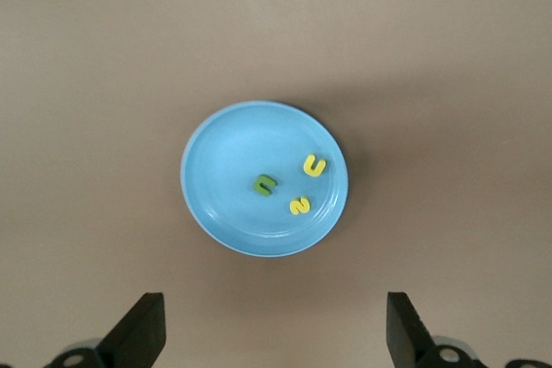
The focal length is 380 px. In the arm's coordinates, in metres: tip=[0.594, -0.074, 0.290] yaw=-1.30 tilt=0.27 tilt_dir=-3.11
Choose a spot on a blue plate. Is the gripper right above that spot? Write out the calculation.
Blue plate: pixel (249, 139)
Spot straight below the gripper: (307, 127)
Gap right in the picture ≈ -0.068 m
Gap up in the picture ≈ -0.016 m
Picture right, in the arm's axes = (cos(yaw), sin(yaw)) = (cos(-1.30), sin(-1.30)) = (0.267, -0.964)
Picture up, in the arm's axes = (-sin(yaw), cos(yaw)) = (0.964, 0.267)
Move = gap right * picture right + gap up * picture up = -0.068 * (0.267, -0.964) + (-0.016) * (0.964, 0.267) = (-0.034, 0.061) m
Goal = tip + move = (0.594, -0.074) + (-0.034, 0.061) = (0.560, -0.013) m
Length of the move = sqrt((-0.034)^2 + 0.061^2) = 0.070 m
Lined up (within 0.02 m)? 0.070 >= 0.02, so no
